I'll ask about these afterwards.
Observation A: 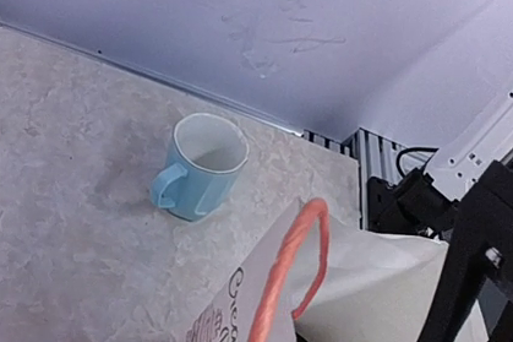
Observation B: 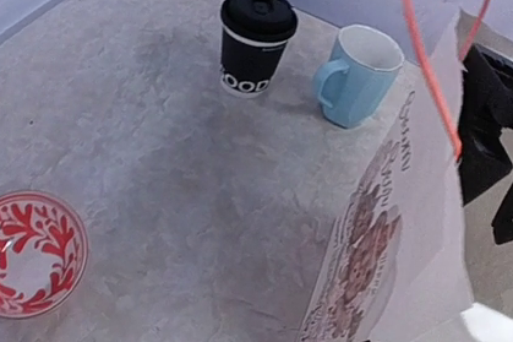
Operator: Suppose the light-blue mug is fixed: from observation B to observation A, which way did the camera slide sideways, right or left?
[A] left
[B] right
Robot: B
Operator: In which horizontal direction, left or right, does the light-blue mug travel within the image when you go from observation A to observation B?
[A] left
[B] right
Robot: B
